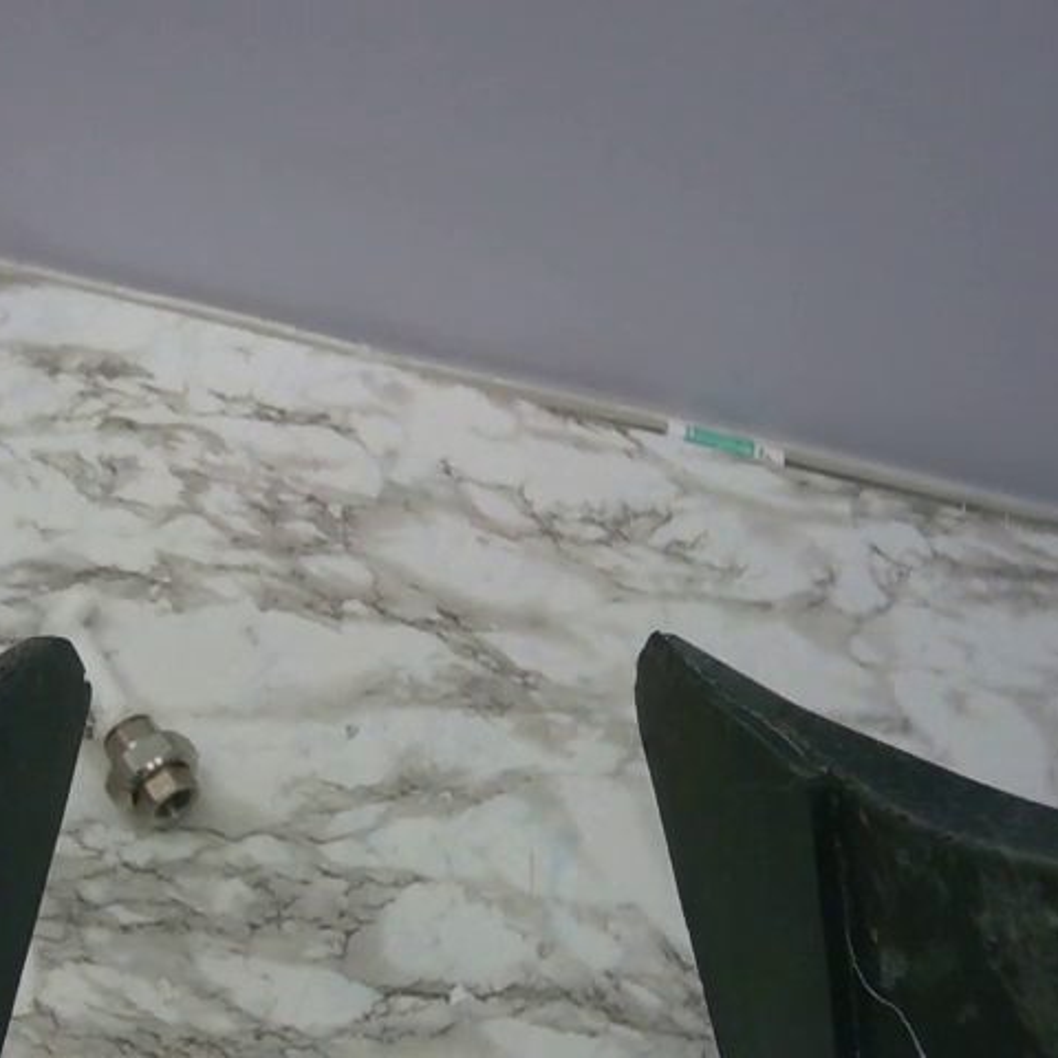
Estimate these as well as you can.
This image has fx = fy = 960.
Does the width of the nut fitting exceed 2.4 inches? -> no
